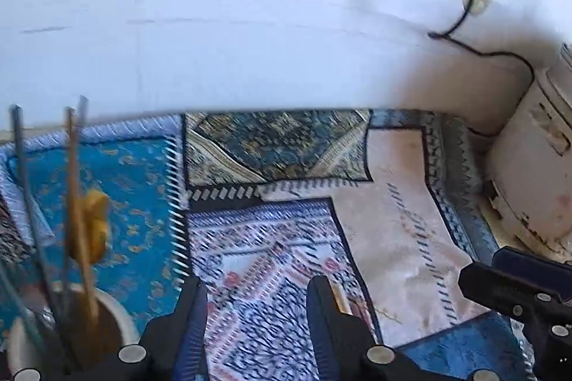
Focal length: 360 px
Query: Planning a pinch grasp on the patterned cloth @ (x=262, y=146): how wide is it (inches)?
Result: 3.3 inches
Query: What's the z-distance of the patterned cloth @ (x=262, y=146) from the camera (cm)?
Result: 45.2 centimetres
